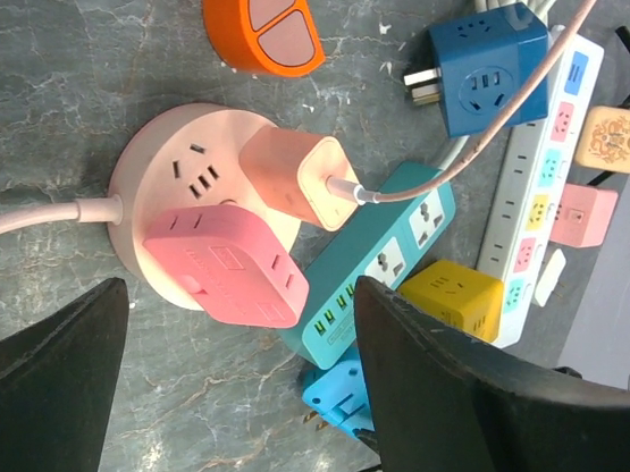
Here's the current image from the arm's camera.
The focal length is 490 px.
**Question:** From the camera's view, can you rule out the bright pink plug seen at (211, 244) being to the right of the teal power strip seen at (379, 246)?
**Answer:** yes

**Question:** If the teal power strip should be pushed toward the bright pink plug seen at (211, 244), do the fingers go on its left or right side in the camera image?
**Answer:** right

